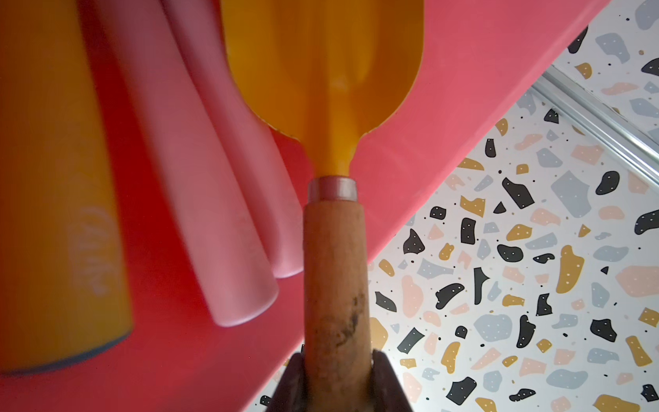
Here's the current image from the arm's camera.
The yellow trowel at x=333, y=236 appears at a camera distance of eighty-one millimetres.
The vector from the surface at x=266, y=141 to the yellow trowel at x=333, y=236 has a length of forty-five millimetres.
Of the surface at x=266, y=141 and the surface at x=25, y=146, the one farther from the camera is the surface at x=266, y=141.
Along the camera's viewing axis, the surface at x=349, y=71 is ninety-five millimetres out.
From the lens, the surface at x=597, y=391 is about four hundred twenty-four millimetres away.
Measured in 3D, the distance from the surface at x=587, y=159 to the surface at x=420, y=288 is three hundred thirty-three millimetres.
